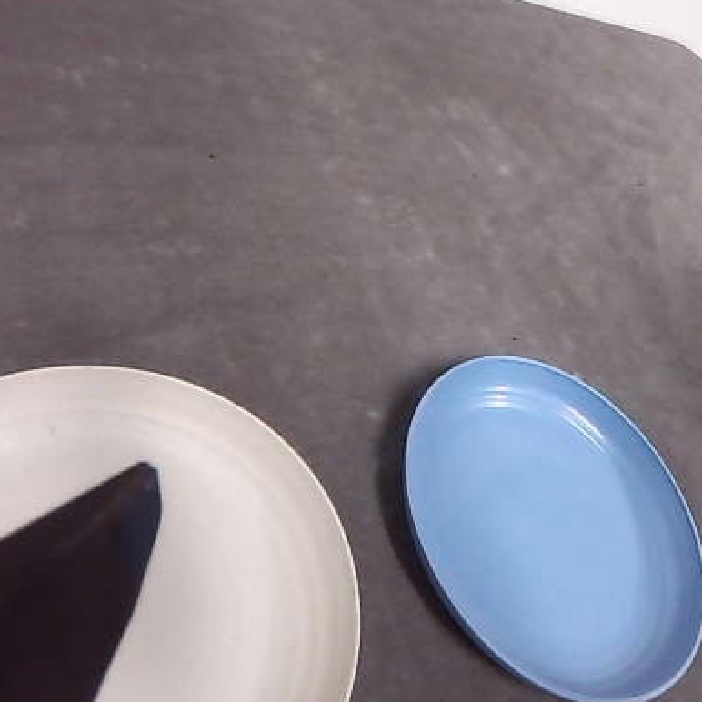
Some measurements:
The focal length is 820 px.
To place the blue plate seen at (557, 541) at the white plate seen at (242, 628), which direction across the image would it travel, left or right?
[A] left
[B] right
[A]
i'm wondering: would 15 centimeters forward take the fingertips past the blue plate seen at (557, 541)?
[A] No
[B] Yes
[A]
